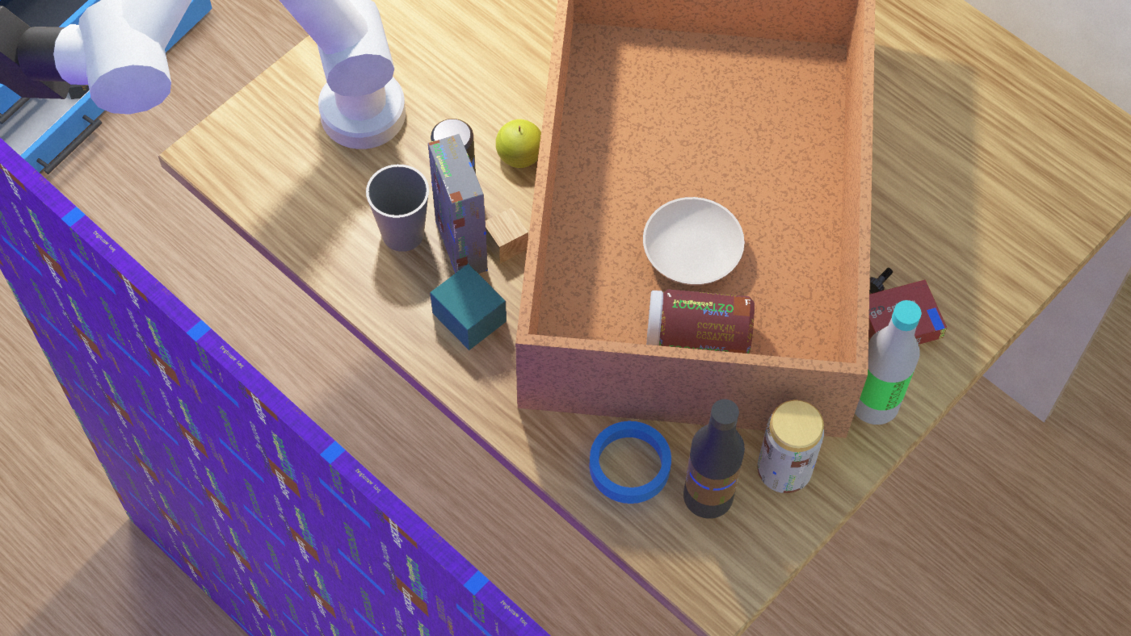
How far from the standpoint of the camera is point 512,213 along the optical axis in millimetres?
2345

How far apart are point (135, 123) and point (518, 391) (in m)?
1.494

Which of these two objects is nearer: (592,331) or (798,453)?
(798,453)

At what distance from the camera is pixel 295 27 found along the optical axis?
3551mm

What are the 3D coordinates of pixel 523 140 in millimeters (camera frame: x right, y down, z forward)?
(-54, -227, 2381)

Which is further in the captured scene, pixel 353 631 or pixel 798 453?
pixel 353 631

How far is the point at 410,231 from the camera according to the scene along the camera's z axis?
231.6 cm

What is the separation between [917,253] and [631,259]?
0.366 m

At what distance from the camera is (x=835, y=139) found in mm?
2451

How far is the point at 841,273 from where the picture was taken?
2341 millimetres

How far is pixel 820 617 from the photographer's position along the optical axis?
3.000m

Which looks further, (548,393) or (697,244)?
(697,244)

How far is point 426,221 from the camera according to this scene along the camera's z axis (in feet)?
7.833

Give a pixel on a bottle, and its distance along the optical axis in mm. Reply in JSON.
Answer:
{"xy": [890, 366], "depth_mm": 2129}

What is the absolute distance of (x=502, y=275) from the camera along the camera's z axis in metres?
2.351

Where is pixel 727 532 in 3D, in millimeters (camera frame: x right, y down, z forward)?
(191, 253, 2188)

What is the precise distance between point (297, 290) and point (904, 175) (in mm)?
1255

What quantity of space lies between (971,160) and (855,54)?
21.0 centimetres
